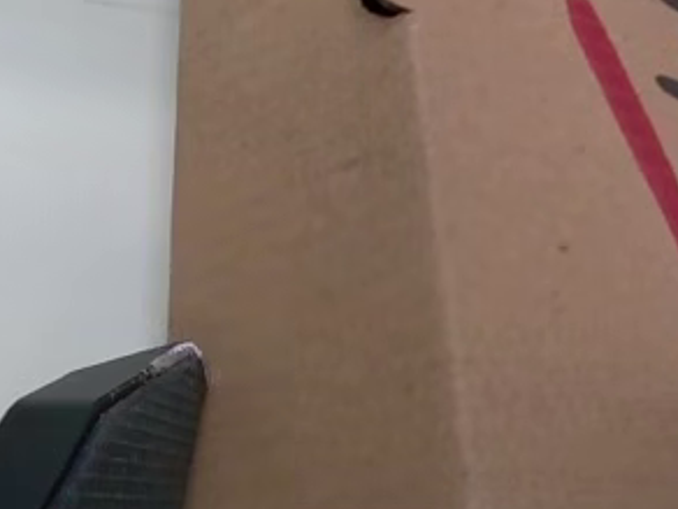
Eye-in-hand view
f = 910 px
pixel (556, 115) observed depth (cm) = 11.3
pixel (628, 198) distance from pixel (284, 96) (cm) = 4.6
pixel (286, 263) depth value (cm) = 10.7
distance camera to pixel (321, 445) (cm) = 9.4
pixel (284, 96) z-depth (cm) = 11.9
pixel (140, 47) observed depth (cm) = 17.0
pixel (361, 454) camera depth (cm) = 9.0
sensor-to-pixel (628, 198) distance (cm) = 11.0
